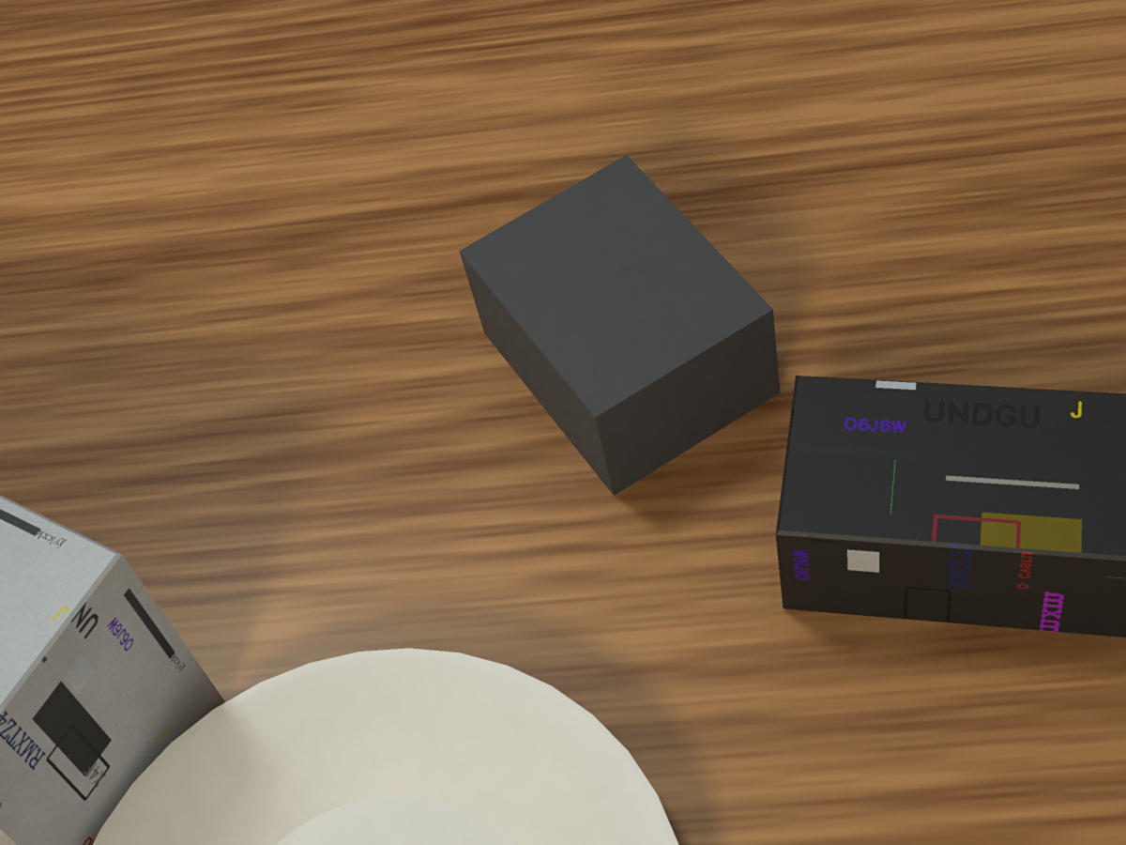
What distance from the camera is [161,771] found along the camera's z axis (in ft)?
1.367

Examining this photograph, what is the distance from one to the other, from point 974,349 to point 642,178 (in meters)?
0.098

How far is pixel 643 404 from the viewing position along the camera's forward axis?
1.442 feet

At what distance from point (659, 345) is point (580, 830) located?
0.392 ft

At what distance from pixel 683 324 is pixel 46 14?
11.12 inches

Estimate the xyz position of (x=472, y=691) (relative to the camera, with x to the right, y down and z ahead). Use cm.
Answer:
(-2.1, 6.3, 41.8)

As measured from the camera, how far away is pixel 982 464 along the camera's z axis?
40.8cm

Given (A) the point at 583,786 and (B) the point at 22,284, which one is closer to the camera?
(A) the point at 583,786

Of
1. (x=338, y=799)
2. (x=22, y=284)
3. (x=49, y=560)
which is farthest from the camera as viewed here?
(x=22, y=284)

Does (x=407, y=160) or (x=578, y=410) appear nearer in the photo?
(x=578, y=410)

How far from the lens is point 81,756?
0.397m

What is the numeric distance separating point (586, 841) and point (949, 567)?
0.102m

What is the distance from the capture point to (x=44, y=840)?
39.6 cm

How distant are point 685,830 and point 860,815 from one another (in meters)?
0.040

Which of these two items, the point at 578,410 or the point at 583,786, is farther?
the point at 578,410

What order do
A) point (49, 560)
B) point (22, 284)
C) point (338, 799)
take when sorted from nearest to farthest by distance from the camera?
point (49, 560)
point (338, 799)
point (22, 284)

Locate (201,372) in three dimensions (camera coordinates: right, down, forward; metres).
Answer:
(-0.102, -0.014, 0.505)

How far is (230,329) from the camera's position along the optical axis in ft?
1.682

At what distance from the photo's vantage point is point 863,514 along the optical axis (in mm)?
405

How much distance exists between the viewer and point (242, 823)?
416mm

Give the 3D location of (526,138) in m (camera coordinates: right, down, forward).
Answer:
(-0.011, -0.085, 0.538)

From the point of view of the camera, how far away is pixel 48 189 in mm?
556

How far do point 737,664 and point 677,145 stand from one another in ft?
0.560
